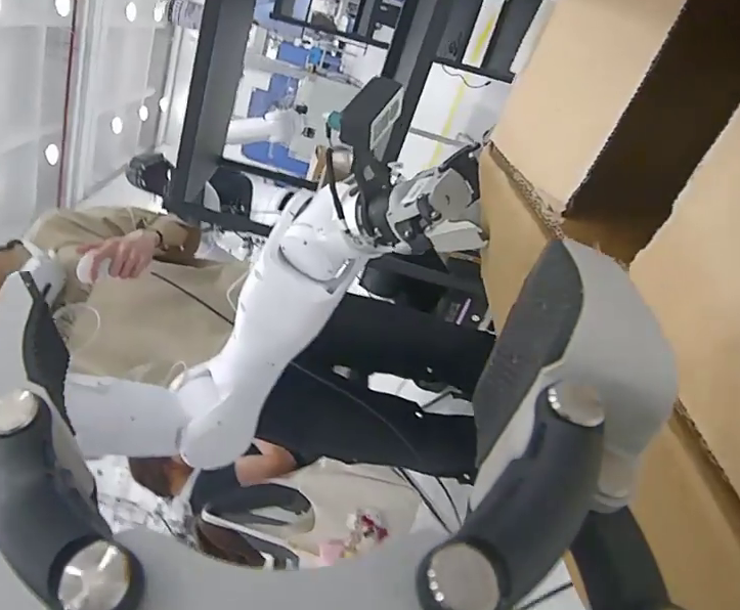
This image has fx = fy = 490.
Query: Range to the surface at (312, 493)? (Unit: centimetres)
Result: 127.2 centimetres
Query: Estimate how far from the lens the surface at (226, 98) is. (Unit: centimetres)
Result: 86.0 centimetres
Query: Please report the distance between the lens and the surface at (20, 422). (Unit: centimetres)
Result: 7.2 centimetres
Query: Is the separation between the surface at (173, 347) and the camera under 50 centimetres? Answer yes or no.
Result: No
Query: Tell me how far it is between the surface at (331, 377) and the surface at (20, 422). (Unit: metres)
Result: 0.908 metres
